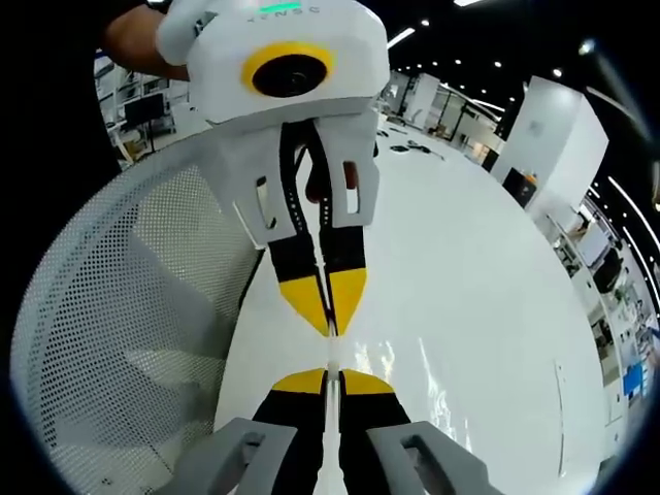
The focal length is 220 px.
Find which of the spot at pixel (491, 263) and the spot at pixel (235, 297) lies farther from the camera.
A: the spot at pixel (491, 263)
B: the spot at pixel (235, 297)
A
How far into the scene is the spot at pixel (194, 276), counting from the camera?
A: 37cm
B: 20cm
C: 70cm
B
distance from camera to the spot at pixel (481, 400)?
A: 6cm
B: 20cm
C: 10cm
B
Tell me the distance between the camera and the spot at pixel (336, 167).
A: 11cm
B: 5cm
C: 23cm
A
How much distance separates the camera from the spot at pixel (248, 363)?
A: 148cm
B: 74cm
C: 18cm
D: 37cm
C
I need to know: is the spot at pixel (222, 297) over 50cm from the camera?
A: No
B: Yes
A
